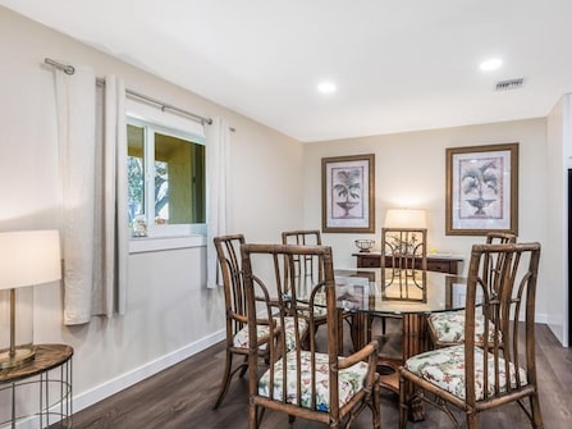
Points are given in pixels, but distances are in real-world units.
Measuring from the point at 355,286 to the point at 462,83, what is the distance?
1922 mm

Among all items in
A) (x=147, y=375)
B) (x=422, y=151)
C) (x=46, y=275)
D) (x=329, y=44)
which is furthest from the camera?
(x=422, y=151)

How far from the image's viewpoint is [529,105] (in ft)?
10.5

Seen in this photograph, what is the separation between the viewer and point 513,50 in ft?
7.00

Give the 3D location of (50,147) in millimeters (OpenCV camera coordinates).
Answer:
(-1379, -397, 2244)

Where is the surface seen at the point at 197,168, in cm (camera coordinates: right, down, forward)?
(-82, -44, 343)

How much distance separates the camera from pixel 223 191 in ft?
10.9

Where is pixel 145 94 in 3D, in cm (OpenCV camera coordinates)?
(-106, -93, 281)

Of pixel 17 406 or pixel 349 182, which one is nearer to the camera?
pixel 17 406

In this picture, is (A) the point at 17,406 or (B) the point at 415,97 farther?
(B) the point at 415,97

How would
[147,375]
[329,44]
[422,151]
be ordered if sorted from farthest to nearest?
[422,151] > [147,375] > [329,44]

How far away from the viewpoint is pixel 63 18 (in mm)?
2143

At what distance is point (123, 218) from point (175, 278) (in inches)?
31.1

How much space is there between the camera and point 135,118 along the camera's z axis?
9.44ft

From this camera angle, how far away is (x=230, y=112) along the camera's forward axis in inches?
145

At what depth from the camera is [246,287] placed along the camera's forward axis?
1538 mm

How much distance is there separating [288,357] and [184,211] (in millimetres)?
1903

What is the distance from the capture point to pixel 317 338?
11.3 ft

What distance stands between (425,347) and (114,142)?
100 inches

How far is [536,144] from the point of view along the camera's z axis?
358 centimetres

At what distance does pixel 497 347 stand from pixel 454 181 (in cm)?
309

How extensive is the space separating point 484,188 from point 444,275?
1780 millimetres

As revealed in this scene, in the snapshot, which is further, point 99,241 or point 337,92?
point 337,92
